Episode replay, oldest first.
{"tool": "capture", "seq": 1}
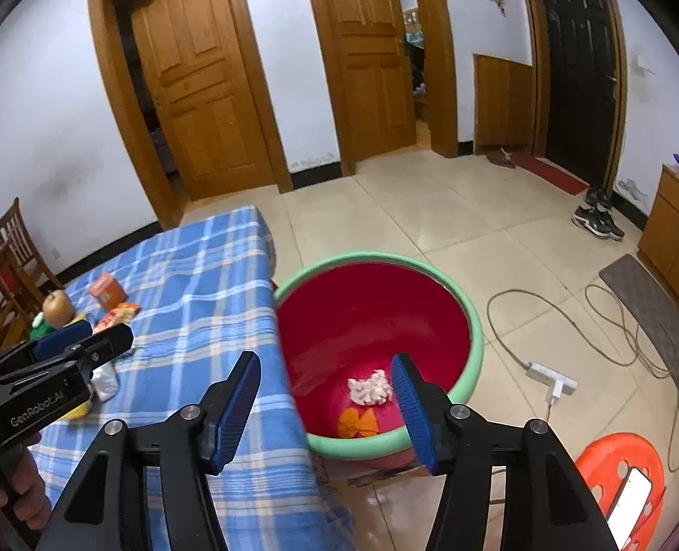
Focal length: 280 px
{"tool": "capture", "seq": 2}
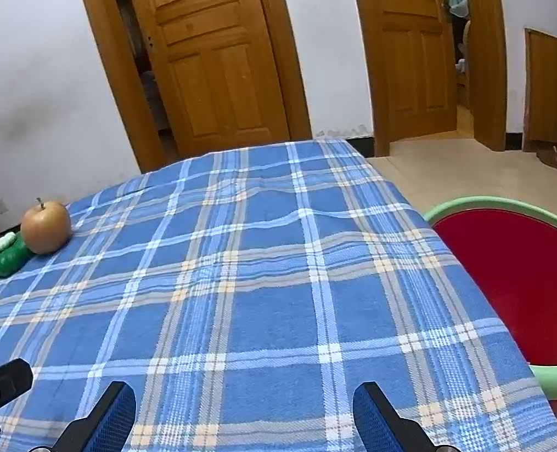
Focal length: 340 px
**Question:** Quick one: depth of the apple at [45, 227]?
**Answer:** 34 centimeters

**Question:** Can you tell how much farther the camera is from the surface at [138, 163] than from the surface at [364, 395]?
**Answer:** 173 centimeters

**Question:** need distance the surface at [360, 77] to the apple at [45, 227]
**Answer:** 173 centimeters

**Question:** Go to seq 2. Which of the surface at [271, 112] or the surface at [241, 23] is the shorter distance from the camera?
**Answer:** the surface at [241, 23]

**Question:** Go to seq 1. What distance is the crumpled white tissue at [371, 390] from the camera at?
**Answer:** 44 centimeters

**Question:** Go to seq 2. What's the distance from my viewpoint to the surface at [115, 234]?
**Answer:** 36 centimeters

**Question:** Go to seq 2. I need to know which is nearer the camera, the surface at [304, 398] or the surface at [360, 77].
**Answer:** the surface at [304, 398]

